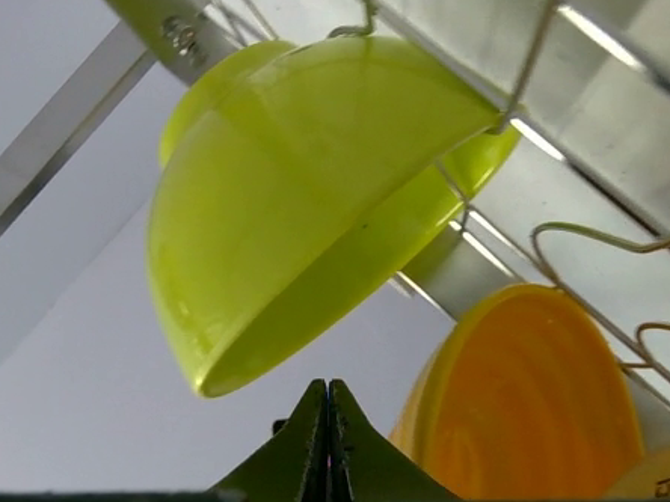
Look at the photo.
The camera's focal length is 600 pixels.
(1) Say whether the spot at pixel (8, 407) sits closer to the lens than the spot at pixel (536, 237) does.
Solution: no
(2) quick q: the spot at pixel (177, 395) under 200 cm from the cam?
Solution: yes
(3) What is the distance between the camera and the spot at pixel (323, 36)? Round it.
Solution: about 35 cm
(4) Tell me the distance from the viewpoint to the spot at pixel (62, 348). Round it.
Solution: about 78 cm
(5) quick q: the spot at pixel (86, 368) farther from cam than the spot at pixel (424, 454)?
Solution: yes
(6) What is the true 3D distance from the spot at pixel (424, 454) to the spot at pixel (177, 395)? Round it.
Solution: about 66 cm
